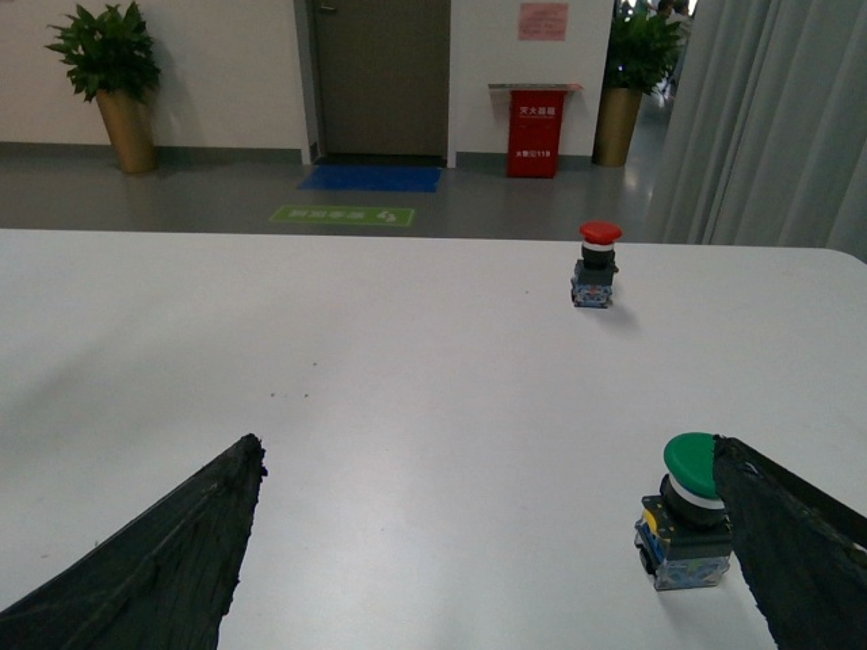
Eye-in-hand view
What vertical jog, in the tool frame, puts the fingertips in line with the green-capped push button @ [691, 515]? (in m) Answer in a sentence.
The up/down move of the end effector in its own frame that lines it up with the green-capped push button @ [691, 515] is 0.119 m down.
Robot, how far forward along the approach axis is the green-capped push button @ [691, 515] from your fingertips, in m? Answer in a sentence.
Depth-wise, along the approach, the green-capped push button @ [691, 515] lies in front of the fingers by 0.089 m.
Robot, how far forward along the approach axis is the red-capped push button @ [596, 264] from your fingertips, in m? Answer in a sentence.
Depth-wise, along the approach, the red-capped push button @ [596, 264] lies in front of the fingers by 0.381 m.
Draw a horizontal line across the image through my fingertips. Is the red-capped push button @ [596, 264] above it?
Yes.
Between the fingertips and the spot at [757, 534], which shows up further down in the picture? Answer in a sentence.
In the picture, the spot at [757, 534] appears further down.
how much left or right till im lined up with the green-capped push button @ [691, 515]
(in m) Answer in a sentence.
Compared with the fingertips, the green-capped push button @ [691, 515] sits off to the side by 0.105 m to the right.
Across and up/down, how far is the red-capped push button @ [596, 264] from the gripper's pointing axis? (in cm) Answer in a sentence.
The sideways and vertical offset from the gripper's axis to the red-capped push button @ [596, 264] is 13.8 cm to the right and 12.3 cm down.
